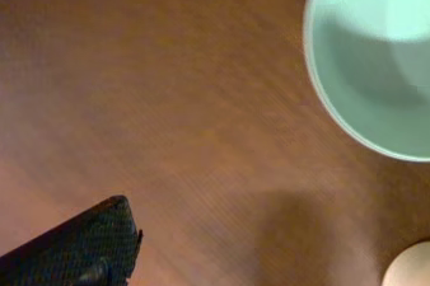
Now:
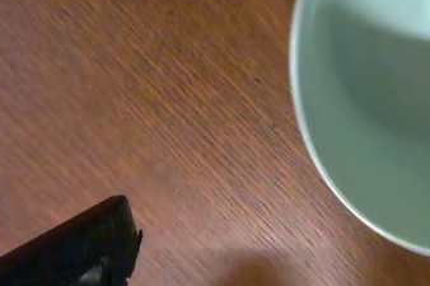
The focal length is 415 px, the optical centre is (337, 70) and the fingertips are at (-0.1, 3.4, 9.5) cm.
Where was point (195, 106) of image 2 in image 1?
[251, 93]
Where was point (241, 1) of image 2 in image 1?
[276, 27]
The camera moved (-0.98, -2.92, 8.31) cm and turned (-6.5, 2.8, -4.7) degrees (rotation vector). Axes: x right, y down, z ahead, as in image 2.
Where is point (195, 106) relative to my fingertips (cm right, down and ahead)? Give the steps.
Match in image 1: (251, 93)
Lens distortion: small
Without the rotation = (251, 93) rotated by (6.5, -2.8, 4.7) degrees = (230, 38)
Parallax in y = 38 - 106 = -68 px
Pixels from centre = 38 - 70 = -32 px
Depth = (focal length × move down - pixels from centre × move ahead) / parallax = (415 × (-2.92) - (-32) × 8.31) / (-68) = (-1211.8 - (-265.92)) / (-68) = -945.88 / (-68) = 13.9 cm
Right of the camera = (x - centre x) × depth / focal length = (195 - 337) × 13.9 / 415 = -4.8 cm
Down from the camera = (y - centre y) × depth / focal length = (106 - 70) × 13.9 / 415 = 1.2 cm
Offset = (right, down, depth) - fingertips = (-4.8, 1.2, 13.9) - (-0.1, 3.4, 9.5) = (-4.7, -2.2, 4.4) cm
Is that point where the fingertips would close? no
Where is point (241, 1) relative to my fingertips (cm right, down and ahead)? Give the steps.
Match in image 1: (276, 27)
Lens distortion: small
Without the rotation = (276, 27) rotated by (6.5, -2.8, 4.7) degrees = (260, -28)
Parallax in y = -28 - 1 = -29 px
Pixels from centre = -28 - 70 = -98 px
Depth = (focal length × move down - pixels from centre × move ahead) / parallax = (415 × (-2.92) - (-98) × 8.31) / (-29) = (-1211.8 - (-814.38)) / (-29) = -397.42 / (-29) = 13.7 cm
Right of the camera = (x - centre x) × depth / focal length = (241 - 337) × 13.7 / 415 = -3.2 cm
Down from the camera = (y - centre y) × depth / focal length = (1 - 70) × 13.7 / 415 = -2.3 cm
Offset = (right, down, depth) - fingertips = (-3.2, -2.3, 13.7) - (-0.1, 3.4, 9.5) = (-3.1, -5.7, 4.2) cm
Is that point where the fingertips would close? no
